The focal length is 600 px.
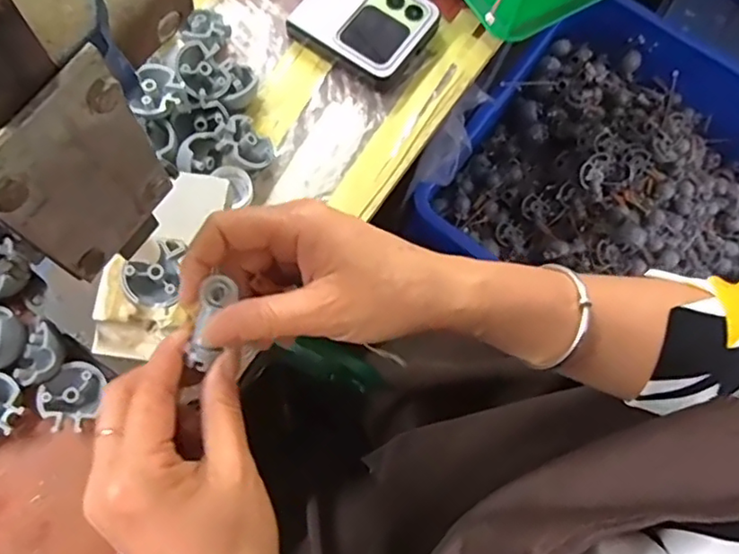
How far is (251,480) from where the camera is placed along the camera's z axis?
25.9 cm

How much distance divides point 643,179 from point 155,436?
2.622 ft

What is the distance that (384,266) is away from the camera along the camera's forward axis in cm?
27.4

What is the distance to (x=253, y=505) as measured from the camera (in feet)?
0.83

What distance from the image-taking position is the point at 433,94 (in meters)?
0.44

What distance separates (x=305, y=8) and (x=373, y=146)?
11.8 cm

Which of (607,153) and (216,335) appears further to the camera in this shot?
(607,153)

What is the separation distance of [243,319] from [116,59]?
4.65 inches

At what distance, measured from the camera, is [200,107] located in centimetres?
39.0

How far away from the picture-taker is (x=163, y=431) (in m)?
0.24

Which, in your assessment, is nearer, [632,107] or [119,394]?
[119,394]

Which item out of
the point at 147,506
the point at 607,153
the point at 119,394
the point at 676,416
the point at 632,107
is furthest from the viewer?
the point at 632,107

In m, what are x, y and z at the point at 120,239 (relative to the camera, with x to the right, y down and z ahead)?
(-0.098, -0.015, 0.231)

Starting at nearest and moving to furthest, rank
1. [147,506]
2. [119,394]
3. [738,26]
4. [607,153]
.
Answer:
[147,506], [119,394], [607,153], [738,26]

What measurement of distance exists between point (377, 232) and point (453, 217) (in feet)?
2.06

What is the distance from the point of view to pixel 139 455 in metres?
0.23

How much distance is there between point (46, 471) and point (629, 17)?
3.316 feet

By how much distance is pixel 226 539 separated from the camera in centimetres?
23.9

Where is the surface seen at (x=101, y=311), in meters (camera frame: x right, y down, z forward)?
(-0.145, 0.018, 0.317)

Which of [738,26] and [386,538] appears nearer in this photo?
[386,538]

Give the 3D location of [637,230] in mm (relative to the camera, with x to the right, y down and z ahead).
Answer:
(353, -62, 810)

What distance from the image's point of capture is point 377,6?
1.428 ft

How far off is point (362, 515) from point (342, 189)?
0.740ft
